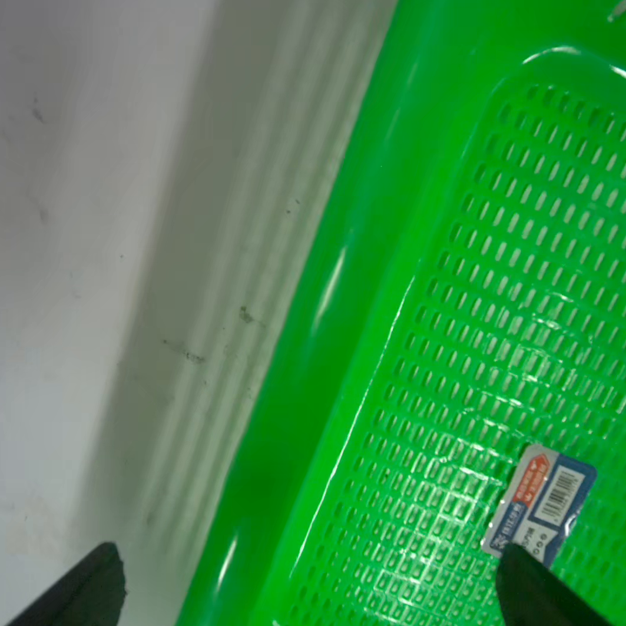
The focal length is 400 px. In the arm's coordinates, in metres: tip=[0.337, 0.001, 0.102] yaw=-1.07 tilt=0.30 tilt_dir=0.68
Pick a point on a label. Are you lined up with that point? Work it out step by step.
Label: pixel (552, 480)
Where the gripper would land: (320, 419)
Offset right in the image ≈ 0.109 m
Offset up in the image ≈ -0.026 m
Image right, in the arm's axes = (cos(yaw), sin(yaw)) = (cos(-1.07), sin(-1.07)) = (0.480, -0.877)
Image up, in the arm's axes = (-sin(yaw), cos(yaw)) = (0.877, 0.480)
Move = offset right × image right + offset up × image up = 0.109 × (0.480, -0.877) + (-0.026) × (0.877, 0.480) = (0.030, -0.108) m
New position = tip + move = (0.337, 0.001) + (0.030, -0.108) = (0.367, -0.107) m
Distance to move = √(0.030² + (-0.108)²) = 0.112 m
Lined up (within 0.02 m)? 0.112 ≥ 0.02, so no
